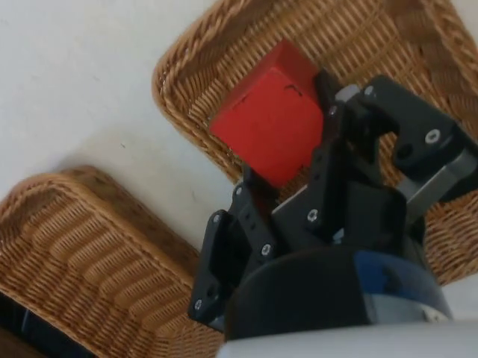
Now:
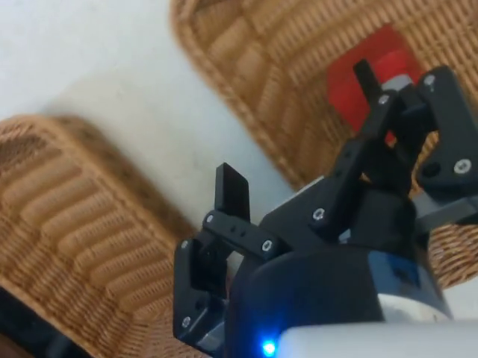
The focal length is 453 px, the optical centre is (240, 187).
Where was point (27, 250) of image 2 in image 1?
[57, 281]
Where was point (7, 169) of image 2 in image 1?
[35, 214]
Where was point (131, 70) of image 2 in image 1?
[131, 125]
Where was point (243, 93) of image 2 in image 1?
[220, 145]
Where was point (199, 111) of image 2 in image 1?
[191, 155]
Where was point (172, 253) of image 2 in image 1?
[177, 279]
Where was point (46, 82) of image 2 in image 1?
[61, 140]
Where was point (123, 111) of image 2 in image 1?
[128, 159]
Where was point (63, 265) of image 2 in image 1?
[89, 292]
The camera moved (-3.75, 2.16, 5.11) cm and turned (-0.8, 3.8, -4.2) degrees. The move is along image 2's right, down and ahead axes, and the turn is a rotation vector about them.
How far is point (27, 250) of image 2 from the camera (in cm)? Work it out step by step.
Same point in image 1: (57, 281)
Lens distortion: small
Corrected for the turn = (57, 281) rotated by (0.8, -3.8, 4.2) degrees = (15, 262)
Disparity in x = 15 - 27 = -12 px
Pixels from centre = 15 - 240 = -225 px
Depth = (focal length * move right - pixels from centre * move ahead) / disparity = (453 * (-3.75) - (-225) * 5.11) / (-12) = (-1698.75 - (-1149.75)) / (-12) = -549 / (-12) = 45.8 cm
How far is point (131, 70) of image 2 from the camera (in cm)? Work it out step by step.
Same point in image 1: (131, 125)
Lens distortion: small
Corrected for the turn = (131, 125) rotated by (0.8, -3.8, 4.2) degrees = (104, 108)
Disparity in y = 108 - 70 = 38 px
Pixels from centre = 108 - 187 = -79 px
Depth = (focal length * move down - pixels from centre * move ahead) / disparity = (453 * 2.16 - (-79) * 5.11) / 38 = (978.48 - (-403.69)) / 38 = 1382.17 / 38 = 36.4 cm
